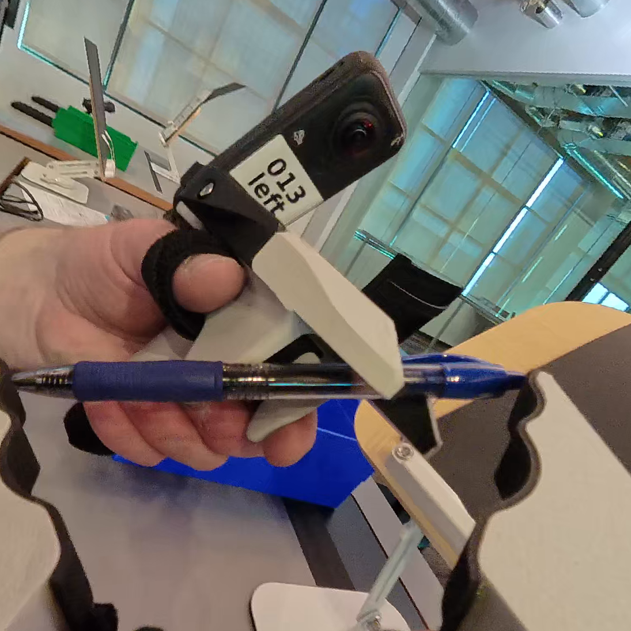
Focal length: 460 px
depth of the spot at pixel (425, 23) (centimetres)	520
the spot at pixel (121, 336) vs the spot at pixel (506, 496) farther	spot at pixel (121, 336)
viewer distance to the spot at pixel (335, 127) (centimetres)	22
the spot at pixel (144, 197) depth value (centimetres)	176
